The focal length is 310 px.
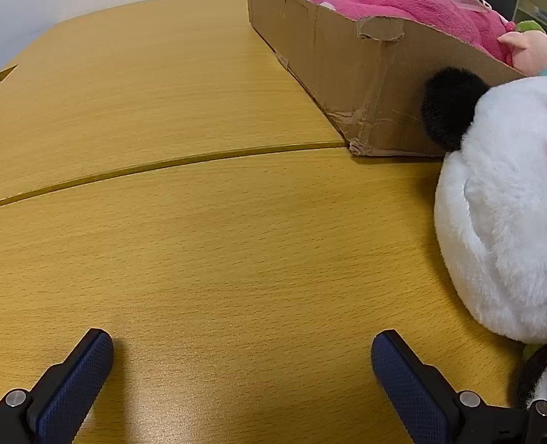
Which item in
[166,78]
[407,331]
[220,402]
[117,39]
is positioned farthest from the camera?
[117,39]

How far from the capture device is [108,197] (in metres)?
0.181

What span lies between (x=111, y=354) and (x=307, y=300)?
0.095 m

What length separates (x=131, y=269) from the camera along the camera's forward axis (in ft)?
0.495

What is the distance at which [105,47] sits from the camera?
15.29 inches

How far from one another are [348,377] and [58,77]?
1.554ft

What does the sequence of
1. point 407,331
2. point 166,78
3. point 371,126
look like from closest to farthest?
point 407,331, point 371,126, point 166,78

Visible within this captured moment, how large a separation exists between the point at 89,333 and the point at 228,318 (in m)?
0.064

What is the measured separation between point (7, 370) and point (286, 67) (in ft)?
1.145

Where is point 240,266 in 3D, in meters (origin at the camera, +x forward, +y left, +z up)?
(0.158, 0.017, -0.023)

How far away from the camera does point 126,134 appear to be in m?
0.226

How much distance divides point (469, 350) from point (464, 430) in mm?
98

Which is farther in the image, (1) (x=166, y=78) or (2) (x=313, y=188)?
(1) (x=166, y=78)

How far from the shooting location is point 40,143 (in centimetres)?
22.0

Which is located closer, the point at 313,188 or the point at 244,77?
the point at 313,188

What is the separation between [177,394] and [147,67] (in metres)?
0.348

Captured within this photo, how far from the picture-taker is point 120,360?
11.6 centimetres

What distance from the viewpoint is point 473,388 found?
0.384 feet

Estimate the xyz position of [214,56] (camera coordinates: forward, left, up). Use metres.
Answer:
(0.335, 0.067, 0.204)

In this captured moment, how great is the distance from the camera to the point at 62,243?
6.14 inches

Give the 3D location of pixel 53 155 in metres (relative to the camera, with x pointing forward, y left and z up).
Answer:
(0.208, 0.183, 0.060)

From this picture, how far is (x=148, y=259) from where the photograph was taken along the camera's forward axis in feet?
0.511

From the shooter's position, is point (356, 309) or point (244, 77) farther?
point (244, 77)
